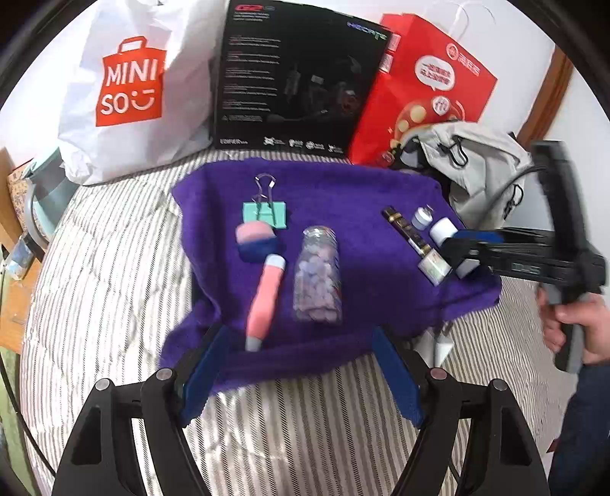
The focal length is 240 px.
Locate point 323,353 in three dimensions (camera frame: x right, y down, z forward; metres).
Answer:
(0.014, 0.058, 0.145)

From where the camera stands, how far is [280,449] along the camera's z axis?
5.08 inches

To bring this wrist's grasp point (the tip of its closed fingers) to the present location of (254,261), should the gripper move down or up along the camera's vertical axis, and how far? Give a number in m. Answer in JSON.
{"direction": "up", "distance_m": 0.037}

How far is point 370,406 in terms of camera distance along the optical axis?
0.520ft

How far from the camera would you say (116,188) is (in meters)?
0.230

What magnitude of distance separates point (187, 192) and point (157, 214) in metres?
0.053

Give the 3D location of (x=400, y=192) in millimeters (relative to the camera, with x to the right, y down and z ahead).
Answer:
(146, -106, 312)

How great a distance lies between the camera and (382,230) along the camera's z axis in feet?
0.878

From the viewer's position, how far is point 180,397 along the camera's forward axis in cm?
6.3

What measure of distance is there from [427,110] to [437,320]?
30.1 cm

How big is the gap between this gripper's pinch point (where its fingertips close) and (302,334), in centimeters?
5.2

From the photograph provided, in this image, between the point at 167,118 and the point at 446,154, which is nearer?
the point at 167,118

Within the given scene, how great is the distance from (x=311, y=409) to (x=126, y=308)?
0.176 meters

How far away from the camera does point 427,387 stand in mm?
66

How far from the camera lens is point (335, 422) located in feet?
0.485

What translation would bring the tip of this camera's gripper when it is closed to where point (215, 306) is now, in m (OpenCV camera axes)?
(-0.058, -0.006, 0.020)

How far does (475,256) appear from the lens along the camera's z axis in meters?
0.177

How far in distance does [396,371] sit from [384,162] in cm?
34.9

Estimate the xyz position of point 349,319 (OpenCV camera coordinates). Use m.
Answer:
(0.041, 0.048, 0.194)

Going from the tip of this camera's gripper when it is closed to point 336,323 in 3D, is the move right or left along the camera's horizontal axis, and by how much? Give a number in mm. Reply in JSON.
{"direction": "right", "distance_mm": 30}

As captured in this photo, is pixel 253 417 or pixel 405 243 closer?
pixel 253 417

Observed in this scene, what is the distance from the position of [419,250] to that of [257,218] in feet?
0.620

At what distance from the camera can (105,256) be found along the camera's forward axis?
0.180m

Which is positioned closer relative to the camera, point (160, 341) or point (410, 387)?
point (410, 387)

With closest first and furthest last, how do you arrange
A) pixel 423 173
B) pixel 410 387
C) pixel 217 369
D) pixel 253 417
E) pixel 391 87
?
pixel 410 387, pixel 217 369, pixel 253 417, pixel 391 87, pixel 423 173

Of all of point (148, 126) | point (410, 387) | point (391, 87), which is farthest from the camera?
point (391, 87)

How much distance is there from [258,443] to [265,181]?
254mm
